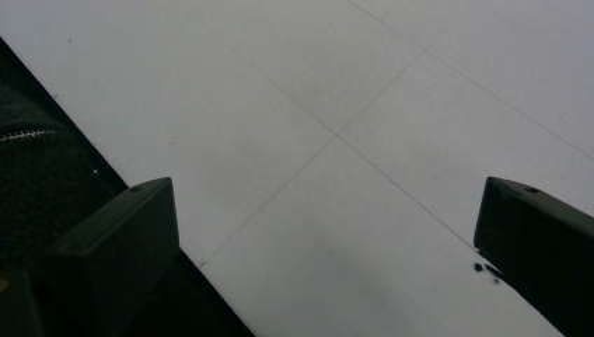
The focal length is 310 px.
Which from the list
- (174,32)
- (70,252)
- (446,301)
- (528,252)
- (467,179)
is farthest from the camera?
(174,32)

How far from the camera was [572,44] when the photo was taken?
0.210 m

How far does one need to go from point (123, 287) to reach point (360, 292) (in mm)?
120

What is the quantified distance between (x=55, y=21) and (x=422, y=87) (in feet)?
0.889

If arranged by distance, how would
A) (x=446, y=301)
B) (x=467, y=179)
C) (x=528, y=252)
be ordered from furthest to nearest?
(x=467, y=179)
(x=446, y=301)
(x=528, y=252)

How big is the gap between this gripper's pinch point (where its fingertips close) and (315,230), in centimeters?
6.1

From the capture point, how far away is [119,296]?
63 millimetres

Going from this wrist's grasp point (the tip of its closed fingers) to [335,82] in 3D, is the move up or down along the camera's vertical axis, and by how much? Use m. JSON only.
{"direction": "up", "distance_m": 0.064}

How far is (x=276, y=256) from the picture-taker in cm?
16.2

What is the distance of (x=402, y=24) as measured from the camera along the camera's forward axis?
221 millimetres

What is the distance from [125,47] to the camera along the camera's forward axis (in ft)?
0.712

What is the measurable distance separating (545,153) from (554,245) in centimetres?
14.6

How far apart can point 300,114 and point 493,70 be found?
0.135 metres

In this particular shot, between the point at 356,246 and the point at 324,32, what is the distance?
0.493 ft

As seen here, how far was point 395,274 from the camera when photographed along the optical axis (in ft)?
0.517

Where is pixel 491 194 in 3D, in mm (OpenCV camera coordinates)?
(55, 7, 86)

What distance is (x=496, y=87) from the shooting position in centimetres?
19.9

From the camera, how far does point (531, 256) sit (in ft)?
0.246

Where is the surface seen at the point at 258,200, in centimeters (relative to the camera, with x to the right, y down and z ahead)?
(-2.2, 1.8, 17.4)

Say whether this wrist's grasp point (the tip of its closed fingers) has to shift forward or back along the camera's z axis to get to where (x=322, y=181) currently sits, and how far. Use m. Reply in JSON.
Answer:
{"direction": "forward", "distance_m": 0.065}

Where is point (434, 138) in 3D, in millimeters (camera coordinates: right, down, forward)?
(85, -18, 186)

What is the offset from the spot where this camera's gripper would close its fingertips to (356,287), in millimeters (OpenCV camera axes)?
(22, 54, 43)

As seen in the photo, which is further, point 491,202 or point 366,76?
point 366,76

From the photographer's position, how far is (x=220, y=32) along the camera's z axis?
0.221 meters

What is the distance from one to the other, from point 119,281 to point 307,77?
0.170m

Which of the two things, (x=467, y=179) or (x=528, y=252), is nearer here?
(x=528, y=252)

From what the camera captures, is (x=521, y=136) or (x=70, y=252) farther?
(x=521, y=136)
